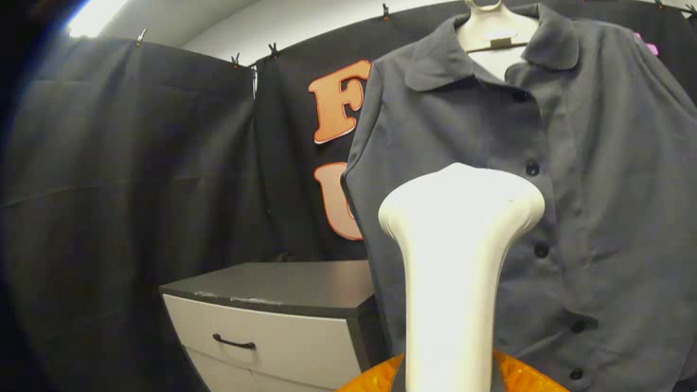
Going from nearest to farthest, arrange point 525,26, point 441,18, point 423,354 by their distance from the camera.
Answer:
point 423,354 → point 525,26 → point 441,18

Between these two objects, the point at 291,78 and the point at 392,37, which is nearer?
the point at 392,37

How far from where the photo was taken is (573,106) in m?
0.265

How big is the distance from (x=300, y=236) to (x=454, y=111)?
1.074m

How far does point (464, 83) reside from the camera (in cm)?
33.3

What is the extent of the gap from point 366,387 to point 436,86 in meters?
0.361

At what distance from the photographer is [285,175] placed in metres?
1.339

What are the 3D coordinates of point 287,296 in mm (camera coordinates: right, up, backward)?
(-103, -172, -454)

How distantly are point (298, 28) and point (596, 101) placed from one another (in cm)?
160.5

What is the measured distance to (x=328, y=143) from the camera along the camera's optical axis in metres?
1.198

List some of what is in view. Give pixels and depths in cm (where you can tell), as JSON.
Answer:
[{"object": "white garment steamer", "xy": [454, 311], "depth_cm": 10.3}, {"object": "dark grey button-up shirt", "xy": [591, 187], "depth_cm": 24.5}, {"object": "pale hanger", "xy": [494, 26]}]

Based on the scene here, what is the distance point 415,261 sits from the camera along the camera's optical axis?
0.127 metres

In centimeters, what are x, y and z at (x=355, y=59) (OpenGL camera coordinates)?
(-1.3, 63.6, -116.0)

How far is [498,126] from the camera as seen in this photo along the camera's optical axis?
1.011 feet

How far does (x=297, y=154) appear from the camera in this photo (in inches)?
51.34

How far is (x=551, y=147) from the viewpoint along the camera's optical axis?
0.274 meters

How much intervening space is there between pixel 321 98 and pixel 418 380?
4.113 feet

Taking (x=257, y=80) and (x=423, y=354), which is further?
(x=257, y=80)
